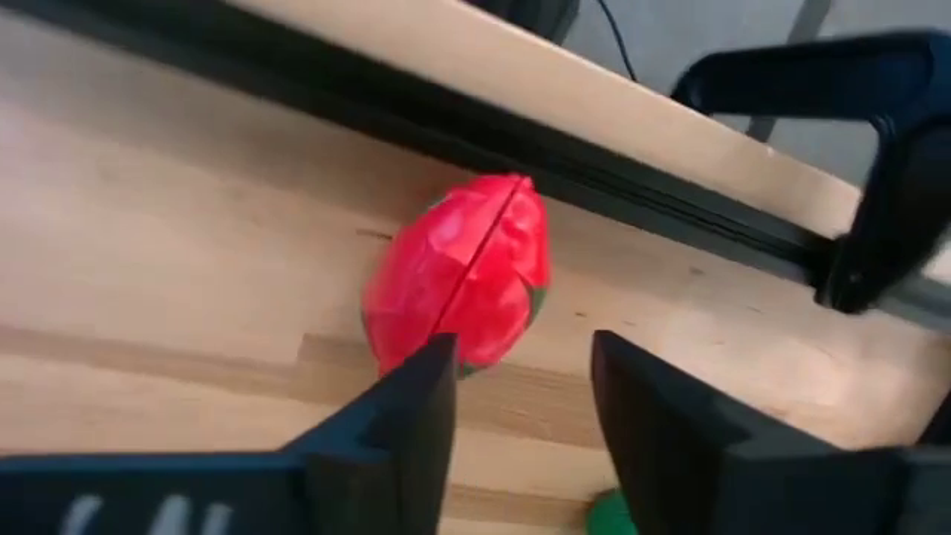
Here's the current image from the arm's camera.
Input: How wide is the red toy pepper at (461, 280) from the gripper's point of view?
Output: 4.4 centimetres
